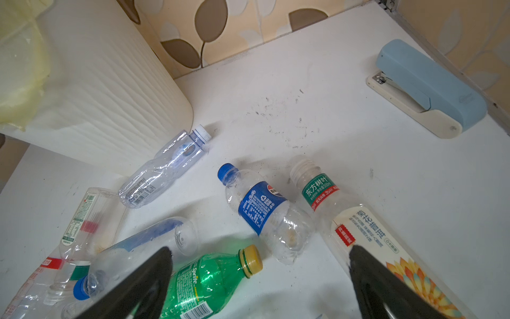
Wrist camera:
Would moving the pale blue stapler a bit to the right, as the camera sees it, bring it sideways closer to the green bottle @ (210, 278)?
no
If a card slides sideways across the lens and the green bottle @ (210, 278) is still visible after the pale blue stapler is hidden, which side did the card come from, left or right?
right
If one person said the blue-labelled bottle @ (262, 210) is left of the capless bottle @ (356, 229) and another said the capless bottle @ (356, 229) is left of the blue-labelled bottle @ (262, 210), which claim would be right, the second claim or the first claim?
the first claim
